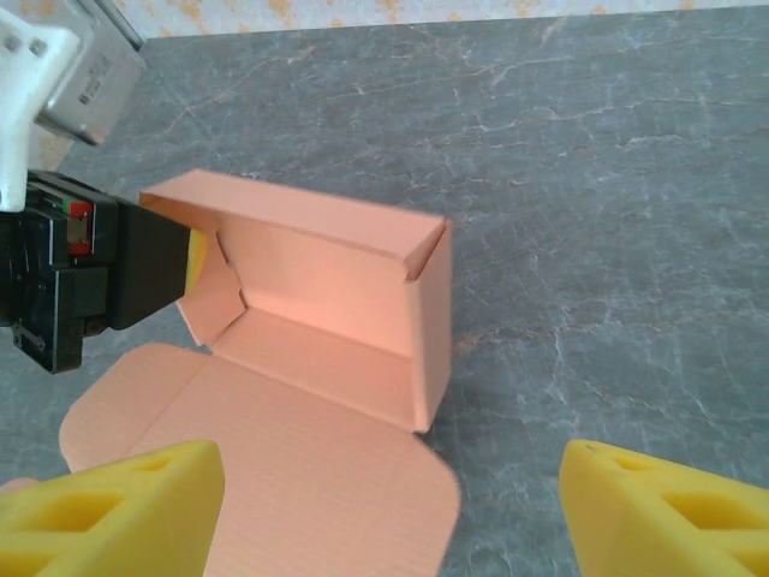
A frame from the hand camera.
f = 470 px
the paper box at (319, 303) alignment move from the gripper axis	40mm left; 54mm down
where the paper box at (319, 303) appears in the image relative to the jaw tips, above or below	above
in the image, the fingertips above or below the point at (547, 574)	above
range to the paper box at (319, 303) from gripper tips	180mm
